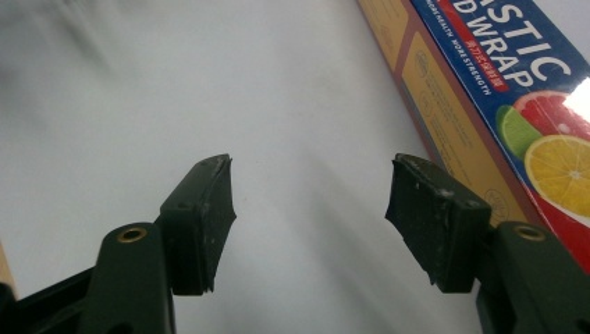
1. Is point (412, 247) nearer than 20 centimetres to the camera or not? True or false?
true
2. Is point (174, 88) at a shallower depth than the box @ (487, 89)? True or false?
false
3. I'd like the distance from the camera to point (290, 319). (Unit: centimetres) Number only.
13.5
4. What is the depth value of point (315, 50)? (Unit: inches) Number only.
8.2
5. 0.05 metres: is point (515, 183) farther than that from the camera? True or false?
true
